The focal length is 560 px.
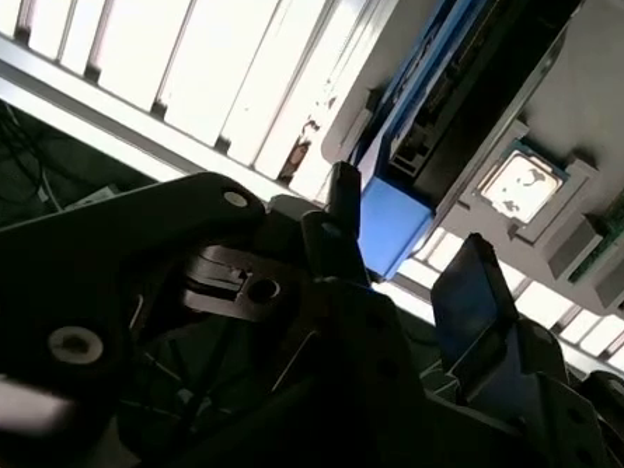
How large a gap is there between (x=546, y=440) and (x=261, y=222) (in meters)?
0.066

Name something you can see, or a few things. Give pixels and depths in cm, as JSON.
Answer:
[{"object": "chip", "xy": [523, 187], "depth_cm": 28.9}, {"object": "disk", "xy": [478, 62], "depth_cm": 14.0}, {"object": "tray", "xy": [619, 91], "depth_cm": 27.1}]

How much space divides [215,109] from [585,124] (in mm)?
201

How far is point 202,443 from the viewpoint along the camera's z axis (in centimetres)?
7.0

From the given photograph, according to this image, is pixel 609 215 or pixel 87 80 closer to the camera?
pixel 609 215

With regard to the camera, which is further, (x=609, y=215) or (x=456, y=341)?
(x=609, y=215)

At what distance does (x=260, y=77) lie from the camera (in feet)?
1.016

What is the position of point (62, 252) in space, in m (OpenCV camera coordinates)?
(-0.035, 0.003, 0.082)

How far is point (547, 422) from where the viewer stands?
0.276 feet

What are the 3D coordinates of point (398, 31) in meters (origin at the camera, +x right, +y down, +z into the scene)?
(0.044, -0.101, 0.281)

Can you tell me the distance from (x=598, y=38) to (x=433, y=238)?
137 millimetres

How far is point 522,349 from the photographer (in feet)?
0.359

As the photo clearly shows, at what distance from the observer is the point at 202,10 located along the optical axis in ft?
0.983

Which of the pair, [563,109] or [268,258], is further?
[563,109]

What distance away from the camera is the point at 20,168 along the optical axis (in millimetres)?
1329

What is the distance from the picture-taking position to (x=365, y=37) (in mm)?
291

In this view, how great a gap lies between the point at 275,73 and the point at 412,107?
0.547 feet

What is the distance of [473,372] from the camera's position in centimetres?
12.2
